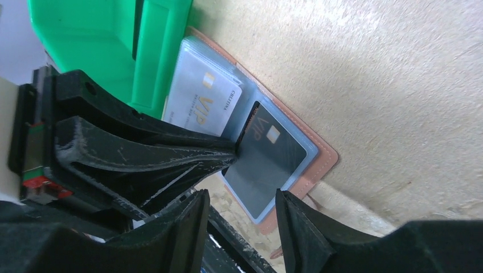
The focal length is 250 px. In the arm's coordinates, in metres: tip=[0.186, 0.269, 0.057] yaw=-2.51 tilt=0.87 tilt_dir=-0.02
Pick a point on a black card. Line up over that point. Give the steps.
Black card: pixel (272, 153)
Spot straight below the gripper: (280, 164)
Offset right in the picture ≈ -0.007 m
Offset up in the picture ≈ 0.007 m
Picture right, in the arm's axes = (cos(yaw), sin(yaw)) = (cos(-2.51), sin(-2.51)) = (-0.807, -0.590)
Picture up, in the arm's axes = (-sin(yaw), cos(yaw)) = (0.590, -0.807)
Move = offset right × picture right + offset up × picture up = -0.007 × (-0.807, -0.590) + 0.007 × (0.590, -0.807) = (0.010, -0.002) m
Target = tip + move = (0.186, 0.269) + (0.010, -0.002) = (0.196, 0.267) m
Length of the move = √(0.010² + (-0.002)²) = 0.010 m
Lined up to begin with (within 0.02 m)? 0.010 < 0.02, so yes
